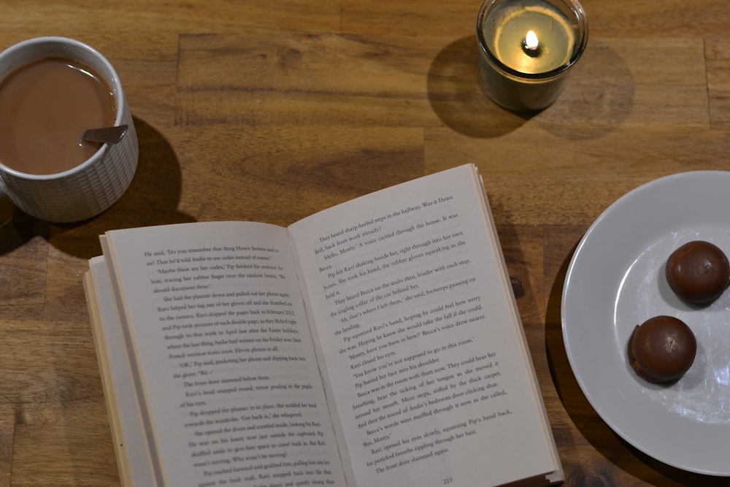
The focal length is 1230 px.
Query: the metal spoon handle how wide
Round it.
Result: 0.01m
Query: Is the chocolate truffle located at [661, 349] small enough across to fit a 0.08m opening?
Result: Yes
